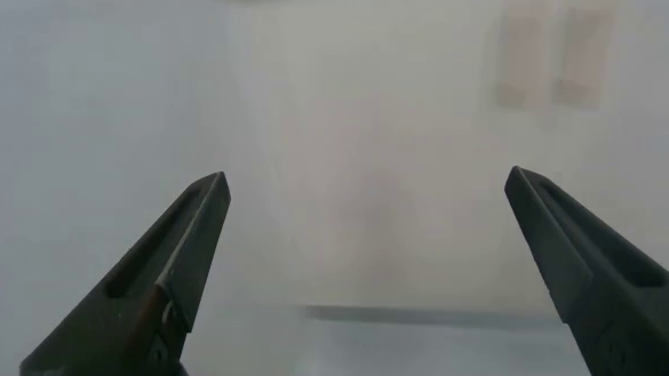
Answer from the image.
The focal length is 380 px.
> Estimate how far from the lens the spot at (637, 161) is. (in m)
Depth: 0.571 m.
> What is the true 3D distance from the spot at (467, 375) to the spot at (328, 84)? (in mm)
About 650 mm.
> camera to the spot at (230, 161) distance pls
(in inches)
Roughly 21.3 in.
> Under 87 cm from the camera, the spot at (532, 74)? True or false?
True
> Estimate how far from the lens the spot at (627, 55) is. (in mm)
I'd estimate 499 mm.
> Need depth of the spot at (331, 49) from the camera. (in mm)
554 mm.
